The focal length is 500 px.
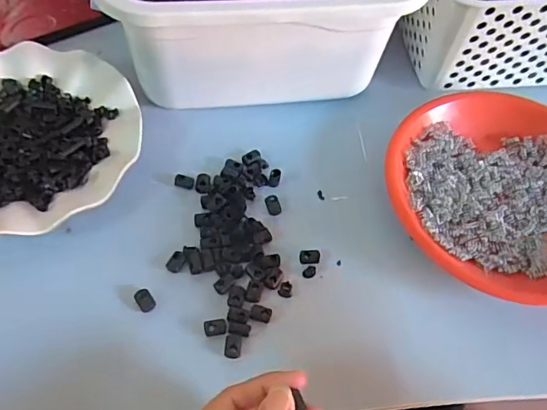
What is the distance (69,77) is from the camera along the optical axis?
43.0 centimetres

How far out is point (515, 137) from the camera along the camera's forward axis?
0.446 m

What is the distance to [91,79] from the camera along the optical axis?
1.405 feet

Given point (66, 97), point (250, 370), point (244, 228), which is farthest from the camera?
point (66, 97)

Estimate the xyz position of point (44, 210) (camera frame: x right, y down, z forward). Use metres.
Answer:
(-0.166, 0.004, 0.364)

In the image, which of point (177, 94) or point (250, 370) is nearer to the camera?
point (250, 370)

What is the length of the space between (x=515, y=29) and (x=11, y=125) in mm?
414

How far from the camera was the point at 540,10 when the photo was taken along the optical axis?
39.6 cm

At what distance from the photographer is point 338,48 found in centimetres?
40.3

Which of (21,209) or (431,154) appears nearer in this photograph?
(21,209)

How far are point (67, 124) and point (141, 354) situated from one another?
0.199m

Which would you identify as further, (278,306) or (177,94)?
(177,94)

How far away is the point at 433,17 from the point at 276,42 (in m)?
0.147

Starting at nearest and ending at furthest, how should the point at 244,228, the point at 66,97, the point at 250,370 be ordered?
1. the point at 250,370
2. the point at 244,228
3. the point at 66,97

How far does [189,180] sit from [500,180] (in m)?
0.259

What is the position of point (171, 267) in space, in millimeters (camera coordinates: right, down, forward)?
(-74, 45, 366)

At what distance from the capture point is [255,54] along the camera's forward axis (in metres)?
0.391

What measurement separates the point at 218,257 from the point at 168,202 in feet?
0.201

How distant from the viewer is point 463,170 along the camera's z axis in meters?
0.426

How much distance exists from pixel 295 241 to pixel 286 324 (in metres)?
0.066

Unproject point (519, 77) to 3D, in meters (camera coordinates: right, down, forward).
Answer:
(0.230, -0.119, 0.471)

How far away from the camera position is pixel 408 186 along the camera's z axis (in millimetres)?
407

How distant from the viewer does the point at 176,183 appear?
0.402 m
